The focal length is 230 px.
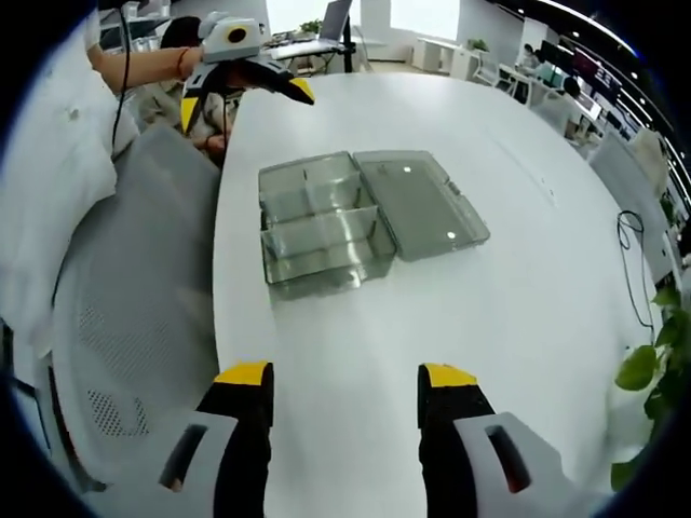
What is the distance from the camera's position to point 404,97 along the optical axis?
1.564 ft

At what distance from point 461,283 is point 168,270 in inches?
12.79

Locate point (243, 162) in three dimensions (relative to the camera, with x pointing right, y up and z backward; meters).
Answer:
(-0.176, 0.175, -0.336)

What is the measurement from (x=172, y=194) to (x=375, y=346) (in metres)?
0.311

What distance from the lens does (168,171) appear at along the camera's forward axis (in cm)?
22.9

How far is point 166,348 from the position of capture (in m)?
0.154

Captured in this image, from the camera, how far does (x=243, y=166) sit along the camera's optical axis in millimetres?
330

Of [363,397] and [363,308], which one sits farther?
[363,308]

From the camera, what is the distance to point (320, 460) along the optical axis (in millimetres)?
144

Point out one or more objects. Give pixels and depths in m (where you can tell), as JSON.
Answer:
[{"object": "box", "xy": [322, 221], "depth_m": 0.208}, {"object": "grey chair", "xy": [130, 270]}]

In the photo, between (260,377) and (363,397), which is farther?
(363,397)

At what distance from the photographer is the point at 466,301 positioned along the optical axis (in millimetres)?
213

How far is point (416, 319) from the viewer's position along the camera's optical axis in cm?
20.7

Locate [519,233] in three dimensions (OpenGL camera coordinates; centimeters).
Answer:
(24.7, 4.4, -25.6)

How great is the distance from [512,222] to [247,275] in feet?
1.169

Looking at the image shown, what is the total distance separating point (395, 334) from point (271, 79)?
33.5cm

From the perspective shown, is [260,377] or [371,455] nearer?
[260,377]

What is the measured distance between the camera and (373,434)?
157mm
